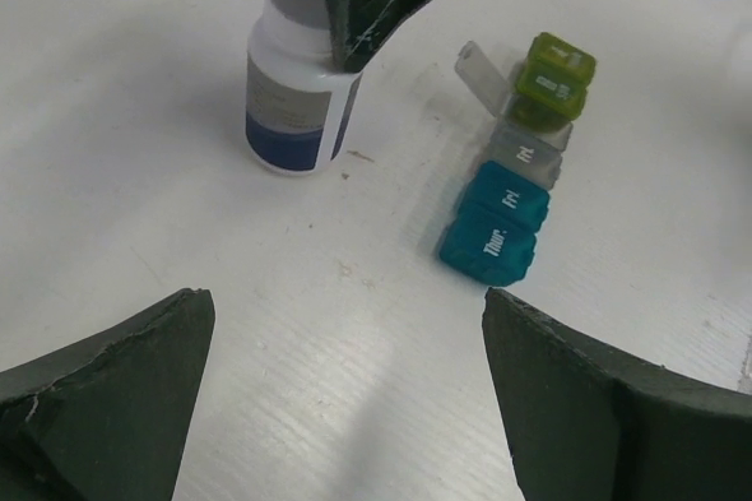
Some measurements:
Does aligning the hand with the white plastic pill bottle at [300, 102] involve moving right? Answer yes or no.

No

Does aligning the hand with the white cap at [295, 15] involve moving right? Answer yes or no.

No

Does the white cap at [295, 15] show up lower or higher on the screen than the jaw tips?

Higher

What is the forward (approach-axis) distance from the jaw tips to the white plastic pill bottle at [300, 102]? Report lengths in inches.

Roughly 3.9 in

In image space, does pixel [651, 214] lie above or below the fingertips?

Above

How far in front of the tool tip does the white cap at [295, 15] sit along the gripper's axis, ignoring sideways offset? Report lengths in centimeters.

Roughly 10.1 cm

